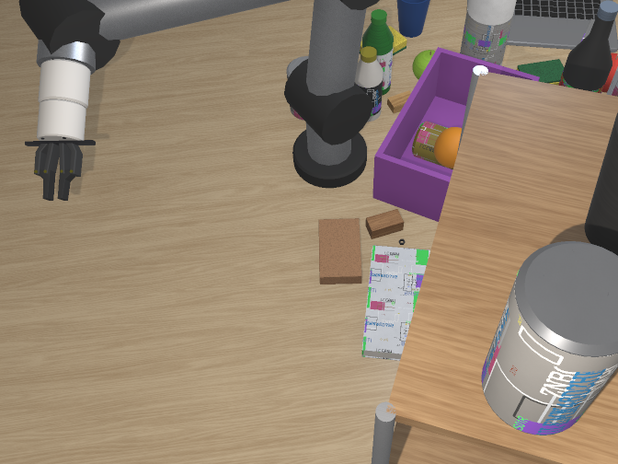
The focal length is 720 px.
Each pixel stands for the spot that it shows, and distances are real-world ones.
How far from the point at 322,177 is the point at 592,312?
99.9 cm

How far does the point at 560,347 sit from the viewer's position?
0.347 metres

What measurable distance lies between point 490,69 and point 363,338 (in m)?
0.576

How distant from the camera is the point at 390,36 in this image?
138.6 cm

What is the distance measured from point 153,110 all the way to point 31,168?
265 millimetres

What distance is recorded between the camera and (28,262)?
1299mm

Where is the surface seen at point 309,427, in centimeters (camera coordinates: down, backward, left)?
(29.8, -110.5, -0.1)

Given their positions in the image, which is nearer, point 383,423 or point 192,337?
point 383,423

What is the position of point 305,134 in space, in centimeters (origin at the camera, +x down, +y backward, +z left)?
(-18.7, -139.3, 0.6)

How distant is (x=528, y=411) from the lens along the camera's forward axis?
1.363ft

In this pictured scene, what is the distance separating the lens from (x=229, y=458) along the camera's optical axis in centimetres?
108.4

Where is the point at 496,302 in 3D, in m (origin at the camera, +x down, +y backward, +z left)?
(0.048, -0.496, -0.128)

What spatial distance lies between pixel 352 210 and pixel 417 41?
474 mm

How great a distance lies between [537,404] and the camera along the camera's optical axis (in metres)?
0.403

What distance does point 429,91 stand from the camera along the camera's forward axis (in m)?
1.409

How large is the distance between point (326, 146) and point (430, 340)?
2.803 feet

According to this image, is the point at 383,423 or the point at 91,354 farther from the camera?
the point at 91,354

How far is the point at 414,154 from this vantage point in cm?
135.8

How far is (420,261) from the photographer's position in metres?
1.232

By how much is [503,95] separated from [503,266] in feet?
0.554
